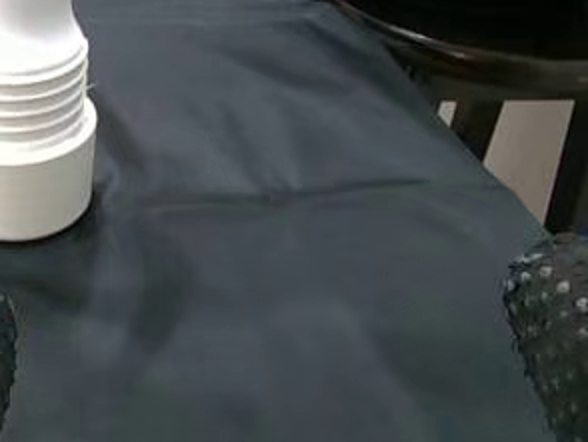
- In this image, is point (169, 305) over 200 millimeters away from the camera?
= yes
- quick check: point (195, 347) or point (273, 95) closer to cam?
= point (195, 347)
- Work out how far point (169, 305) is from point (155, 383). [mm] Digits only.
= 35
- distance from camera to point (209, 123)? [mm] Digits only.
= 370
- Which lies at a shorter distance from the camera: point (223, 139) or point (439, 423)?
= point (439, 423)
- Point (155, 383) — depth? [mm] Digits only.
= 248
